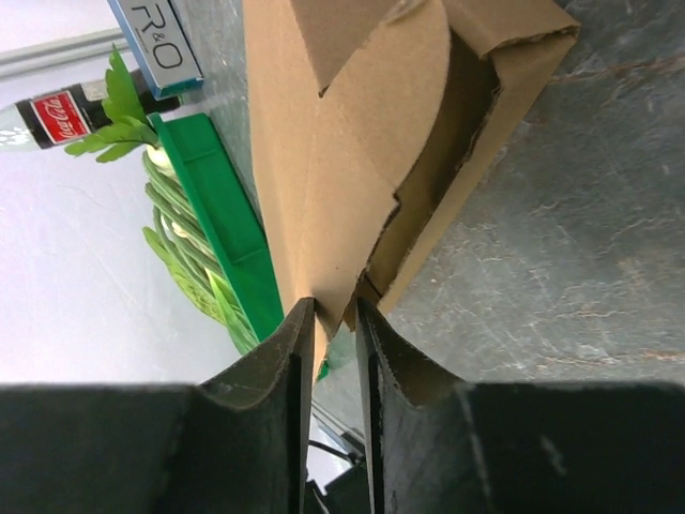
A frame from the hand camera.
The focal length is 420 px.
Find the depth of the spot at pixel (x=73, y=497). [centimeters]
I'd say 3.0 cm.
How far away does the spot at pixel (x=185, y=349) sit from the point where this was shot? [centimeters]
I'd say 71.6 cm.
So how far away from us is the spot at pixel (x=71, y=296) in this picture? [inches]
Roughly 26.2 in from the viewpoint.
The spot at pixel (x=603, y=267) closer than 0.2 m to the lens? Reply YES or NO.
YES
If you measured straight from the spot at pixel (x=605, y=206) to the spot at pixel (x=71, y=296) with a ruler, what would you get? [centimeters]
roughly 75.1 cm
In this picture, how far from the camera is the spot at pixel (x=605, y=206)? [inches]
Around 4.6 in.
